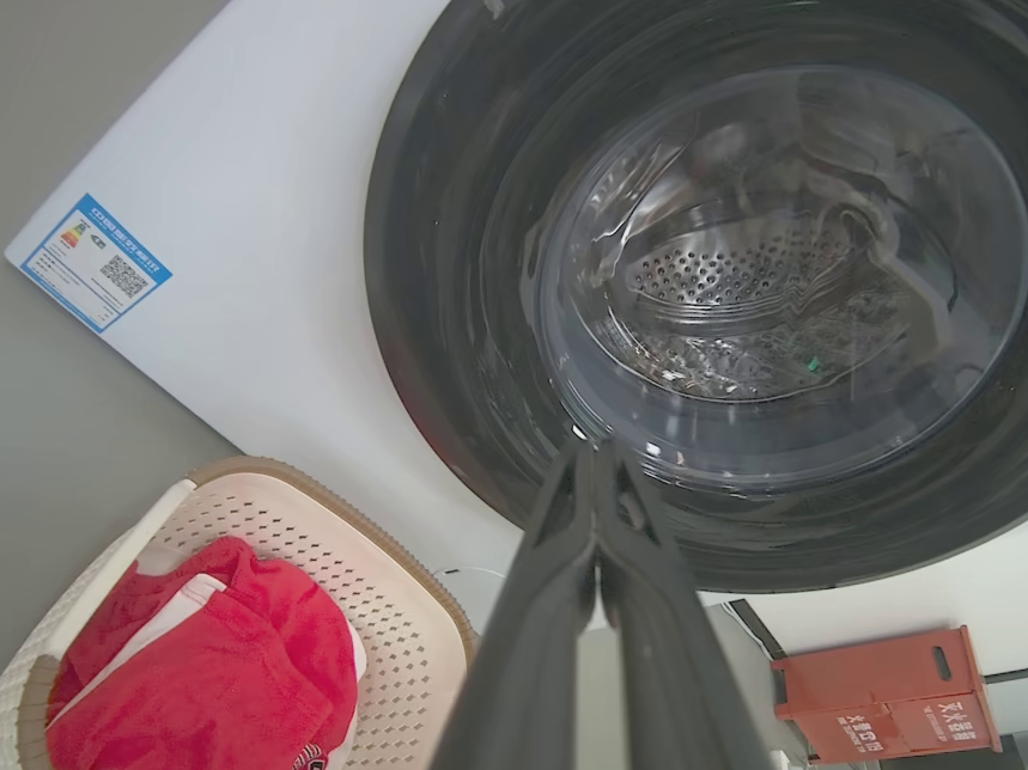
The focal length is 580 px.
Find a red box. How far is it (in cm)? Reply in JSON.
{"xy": [881, 692], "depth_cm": 119.6}
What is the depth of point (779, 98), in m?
0.303
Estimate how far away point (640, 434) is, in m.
0.445
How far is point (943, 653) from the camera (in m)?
1.206
